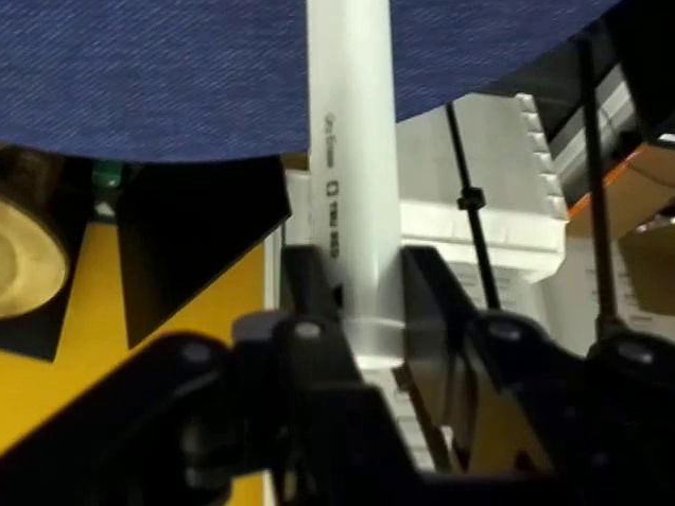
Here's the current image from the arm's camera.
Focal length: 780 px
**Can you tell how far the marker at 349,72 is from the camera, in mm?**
176 mm

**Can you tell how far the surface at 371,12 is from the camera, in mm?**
181 mm

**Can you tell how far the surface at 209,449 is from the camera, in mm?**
120 mm

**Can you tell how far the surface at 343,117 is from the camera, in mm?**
174 mm

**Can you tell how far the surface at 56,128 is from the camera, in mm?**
510 mm

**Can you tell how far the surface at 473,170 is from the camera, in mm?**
1425 mm

